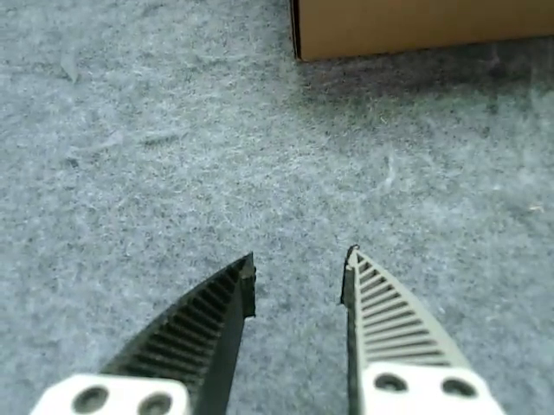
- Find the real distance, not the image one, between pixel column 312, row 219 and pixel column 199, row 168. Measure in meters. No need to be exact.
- Roughly 0.05 meters in a straight line.
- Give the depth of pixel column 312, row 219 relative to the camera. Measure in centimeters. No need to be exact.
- The depth is 15 centimeters.
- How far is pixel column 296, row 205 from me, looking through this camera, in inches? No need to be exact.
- It's about 6 inches away.
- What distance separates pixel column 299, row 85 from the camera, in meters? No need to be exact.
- Estimated at 0.17 meters.
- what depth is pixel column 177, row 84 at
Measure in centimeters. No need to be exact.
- Somewhere near 17 centimeters.
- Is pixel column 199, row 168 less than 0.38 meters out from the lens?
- Yep
